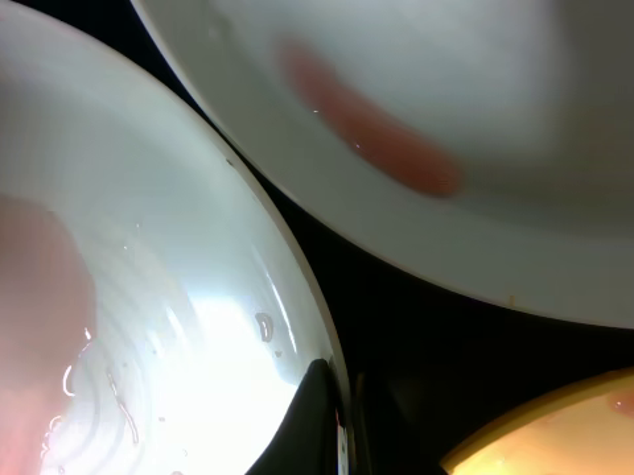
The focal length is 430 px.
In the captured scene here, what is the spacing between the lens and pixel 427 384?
0.321 feet

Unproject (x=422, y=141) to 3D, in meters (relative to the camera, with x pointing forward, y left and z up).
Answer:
(0.086, -0.021, 0.020)

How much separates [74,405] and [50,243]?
4.4cm

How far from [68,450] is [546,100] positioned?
0.474 feet

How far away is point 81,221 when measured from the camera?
104 mm

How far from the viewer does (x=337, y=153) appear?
0.287ft

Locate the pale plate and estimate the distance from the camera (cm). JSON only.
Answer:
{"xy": [111, 304], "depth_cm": 10.7}

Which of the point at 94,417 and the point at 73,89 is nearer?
the point at 73,89

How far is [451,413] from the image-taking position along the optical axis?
0.098 meters

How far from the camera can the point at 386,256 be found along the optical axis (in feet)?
0.277

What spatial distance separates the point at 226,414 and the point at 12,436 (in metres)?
0.063

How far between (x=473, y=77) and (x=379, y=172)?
0.026 m

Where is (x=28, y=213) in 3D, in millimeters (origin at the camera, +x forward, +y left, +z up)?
(106, 70, 6)

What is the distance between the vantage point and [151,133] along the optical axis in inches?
3.65

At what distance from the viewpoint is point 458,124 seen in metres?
0.085

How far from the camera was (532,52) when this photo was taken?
0.259ft

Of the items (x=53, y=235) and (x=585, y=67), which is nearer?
(x=585, y=67)
